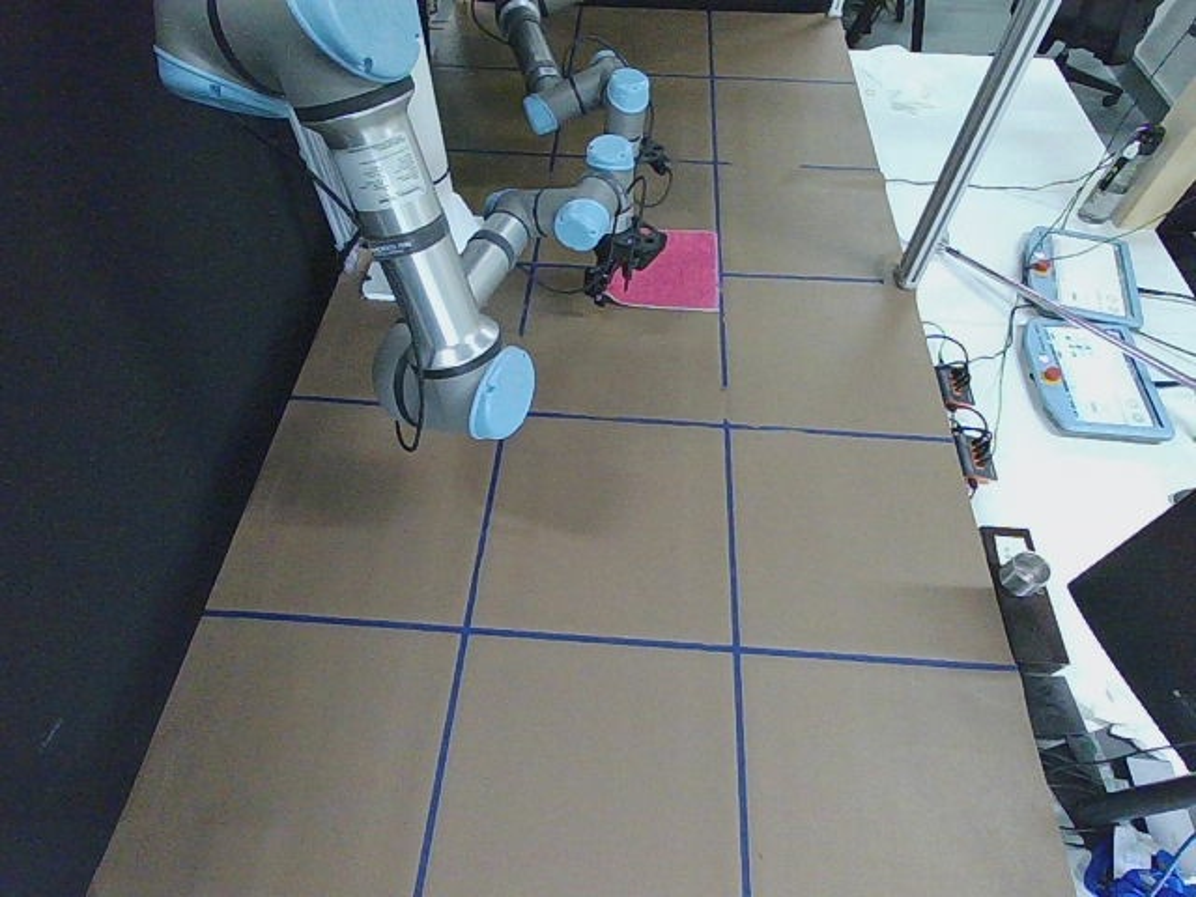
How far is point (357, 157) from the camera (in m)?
0.66
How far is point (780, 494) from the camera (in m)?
1.16
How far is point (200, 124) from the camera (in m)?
1.06
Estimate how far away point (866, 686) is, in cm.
97.7
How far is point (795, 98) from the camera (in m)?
1.87
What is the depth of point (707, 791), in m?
0.90
